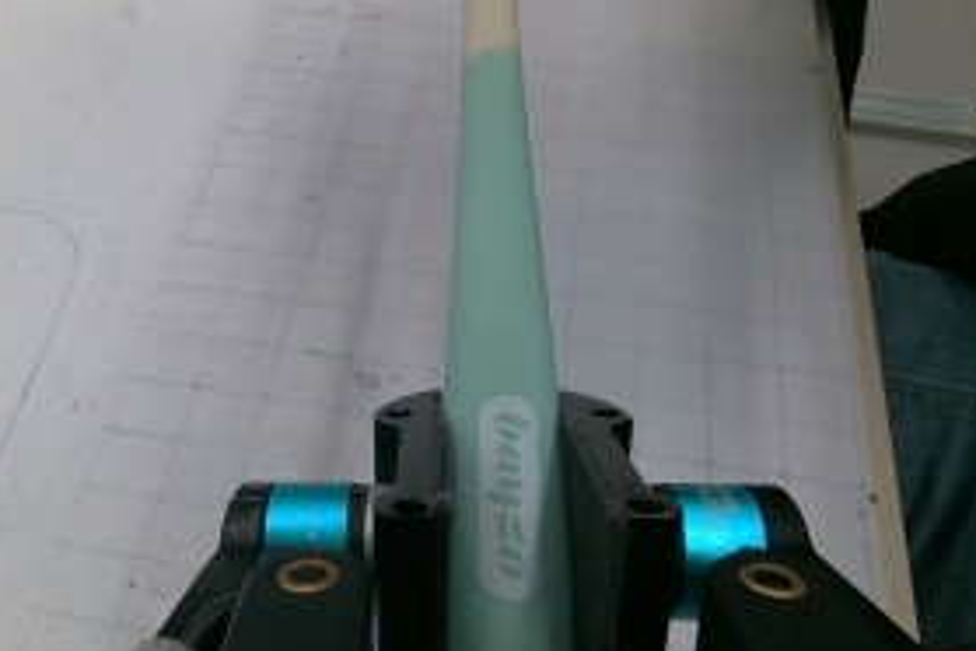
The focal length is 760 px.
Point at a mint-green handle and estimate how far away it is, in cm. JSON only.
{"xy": [508, 568], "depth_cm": 9.2}
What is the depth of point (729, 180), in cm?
29.3
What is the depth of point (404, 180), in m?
0.292
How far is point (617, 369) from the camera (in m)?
0.253
